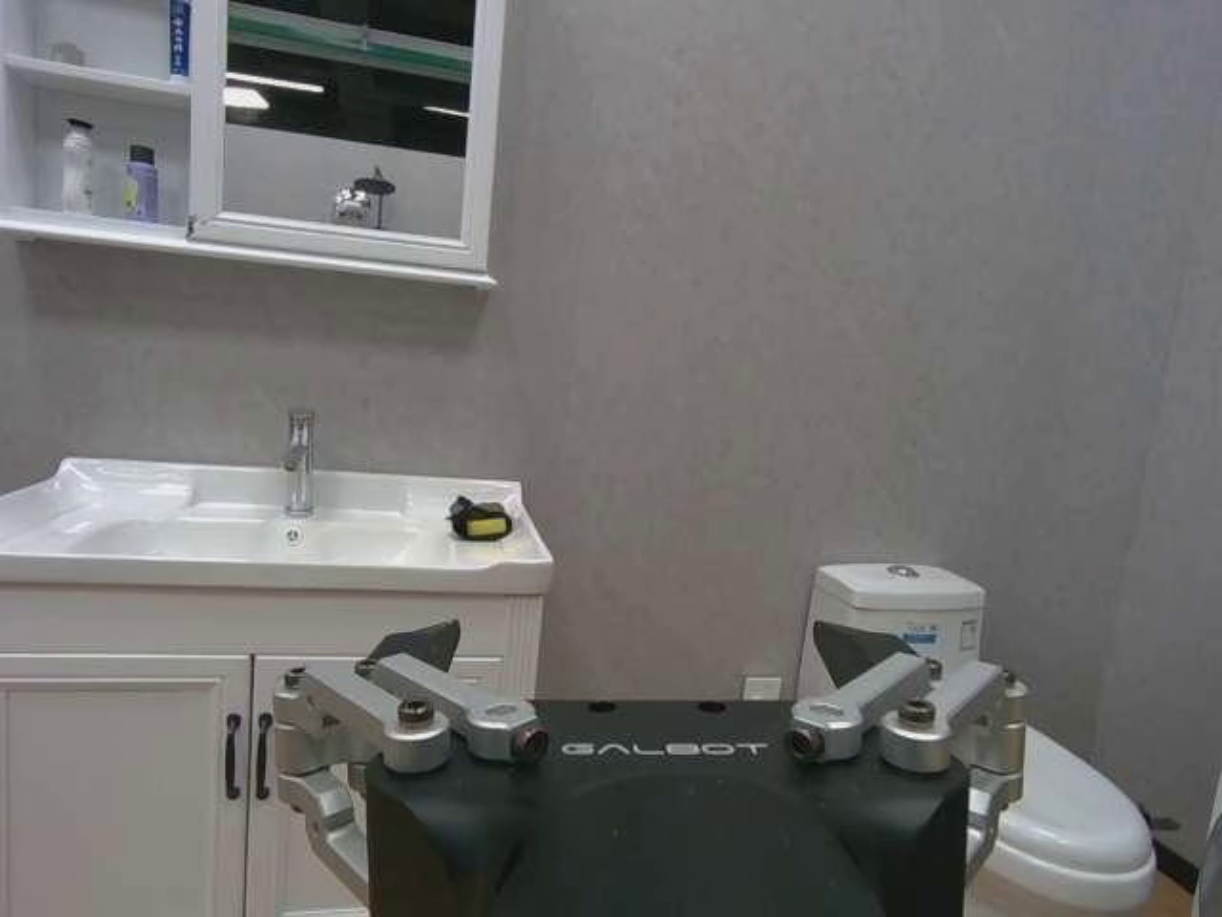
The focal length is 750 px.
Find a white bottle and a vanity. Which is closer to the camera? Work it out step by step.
White bottle: at (79, 142), depth: about 116.4 cm
Vanity: at (163, 587), depth: about 93.1 cm
Compare the depths: 93.1 < 116.4
Closer to the camera: vanity
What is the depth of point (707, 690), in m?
1.663
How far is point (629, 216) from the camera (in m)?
1.449
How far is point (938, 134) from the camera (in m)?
1.558
